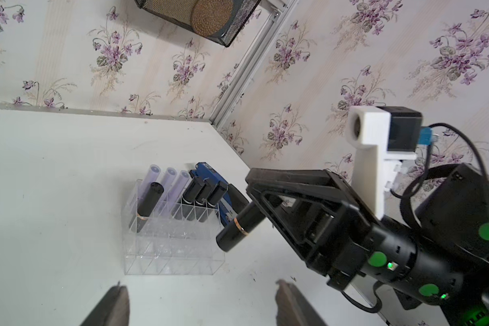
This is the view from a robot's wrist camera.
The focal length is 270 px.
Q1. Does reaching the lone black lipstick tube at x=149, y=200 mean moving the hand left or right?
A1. The lone black lipstick tube at x=149, y=200? left.

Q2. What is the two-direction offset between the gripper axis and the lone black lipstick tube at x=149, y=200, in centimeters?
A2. It's 7.5 centimeters left and 14.3 centimeters down.

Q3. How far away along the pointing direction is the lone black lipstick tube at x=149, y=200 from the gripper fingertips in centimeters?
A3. 23.3 centimeters forward.

